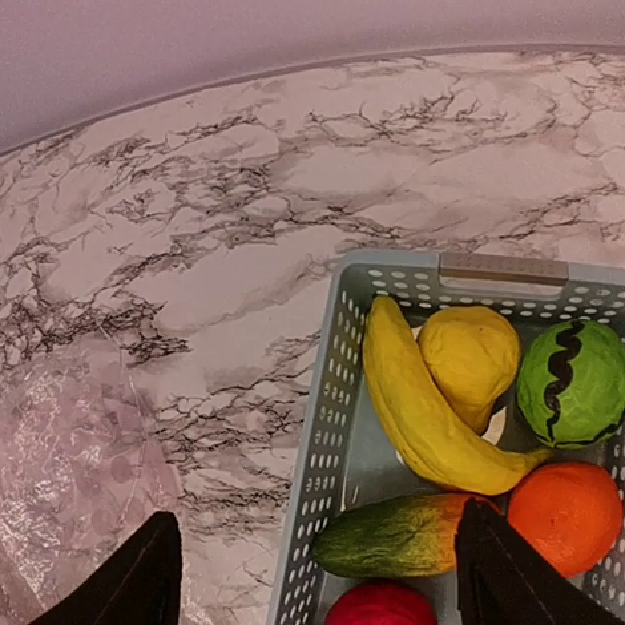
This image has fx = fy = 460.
Suppose the watermelon gets flicked horizontally so it crosses the whole picture before leaving. Does it go left or right?
Left.

If the arm picks up objects in order from the left of the image to the right, which does it grab first, the red apple or the watermelon?
The red apple.

Which side of the image centre has room free of the banana, left or right?
Left.

Relative to the red apple, is a rightward gripper move in the camera view a move toward or away from it?
Toward.

Hit the banana sideways toward the nearest side edge of the frame. Which way is that, right or left?
Right.

